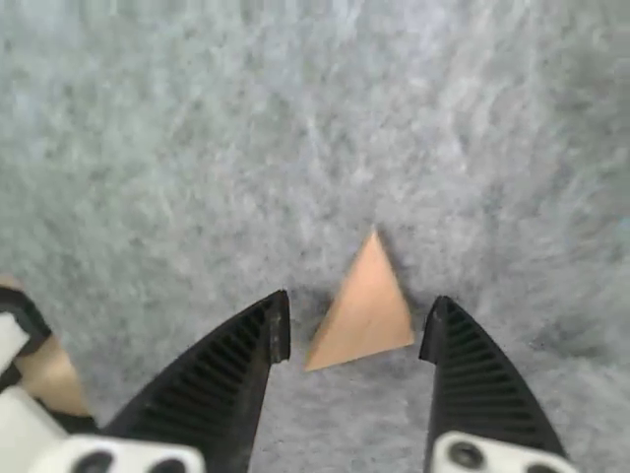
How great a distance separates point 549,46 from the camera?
9.2cm

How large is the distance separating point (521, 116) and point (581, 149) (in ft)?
0.055

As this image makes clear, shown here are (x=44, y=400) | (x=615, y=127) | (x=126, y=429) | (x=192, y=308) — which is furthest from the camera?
(x=44, y=400)

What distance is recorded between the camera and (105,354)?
133mm

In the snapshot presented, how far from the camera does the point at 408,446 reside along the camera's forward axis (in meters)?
0.149

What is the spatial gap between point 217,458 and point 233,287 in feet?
0.175

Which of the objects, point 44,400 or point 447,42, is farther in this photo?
point 44,400

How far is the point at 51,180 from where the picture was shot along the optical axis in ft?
0.360

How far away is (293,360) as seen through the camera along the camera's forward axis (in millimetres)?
134

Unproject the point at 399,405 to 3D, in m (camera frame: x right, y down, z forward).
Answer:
(0.023, 0.053, 0.140)

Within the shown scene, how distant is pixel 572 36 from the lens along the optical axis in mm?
92

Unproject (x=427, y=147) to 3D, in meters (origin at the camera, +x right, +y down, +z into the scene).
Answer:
(0.024, -0.021, 0.102)

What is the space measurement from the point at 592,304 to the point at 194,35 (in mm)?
121

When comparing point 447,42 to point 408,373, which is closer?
point 447,42

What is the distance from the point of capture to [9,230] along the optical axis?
117mm

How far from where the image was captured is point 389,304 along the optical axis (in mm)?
116

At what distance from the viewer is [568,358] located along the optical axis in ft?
0.428

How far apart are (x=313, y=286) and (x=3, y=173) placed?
0.082m

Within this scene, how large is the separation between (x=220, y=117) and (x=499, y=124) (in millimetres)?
63

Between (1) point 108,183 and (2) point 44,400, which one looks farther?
(2) point 44,400

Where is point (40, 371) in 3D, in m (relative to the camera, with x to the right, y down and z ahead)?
(-0.094, 0.045, 0.147)

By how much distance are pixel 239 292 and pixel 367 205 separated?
0.044 meters

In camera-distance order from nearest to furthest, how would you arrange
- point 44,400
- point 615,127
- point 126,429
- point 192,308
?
point 126,429 < point 615,127 < point 192,308 < point 44,400
